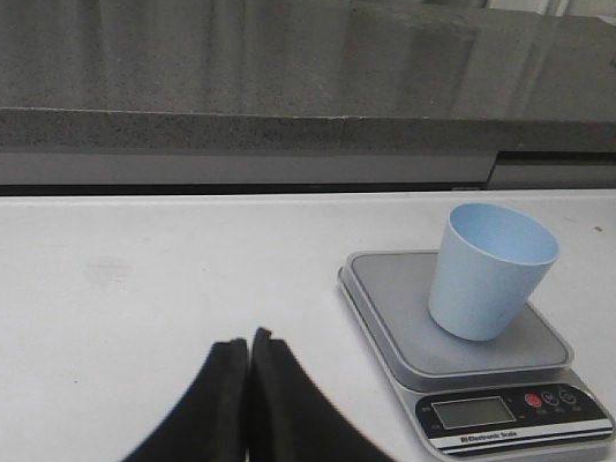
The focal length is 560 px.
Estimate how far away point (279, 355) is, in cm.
11.4
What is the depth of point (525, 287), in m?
0.385
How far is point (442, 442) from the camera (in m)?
0.369
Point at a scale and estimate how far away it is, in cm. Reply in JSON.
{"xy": [502, 399], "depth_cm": 40.4}
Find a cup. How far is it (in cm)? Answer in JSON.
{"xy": [509, 246], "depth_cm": 43.2}
